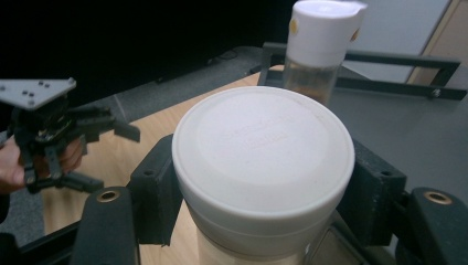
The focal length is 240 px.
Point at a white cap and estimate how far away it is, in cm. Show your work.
Location: (264, 149)
Edge pixels: (174, 133), (337, 203)
Apparent size = sqrt((337 - 174)**2 + (203 - 133)**2) = 177 px
Physical size ~ 5.3 cm
Depth = focal length * physical size / apparent size = 240 * 5.3 / 177 = 7.2 cm
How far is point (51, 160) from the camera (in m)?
0.261
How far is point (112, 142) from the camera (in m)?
0.482
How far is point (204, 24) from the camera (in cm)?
144.9
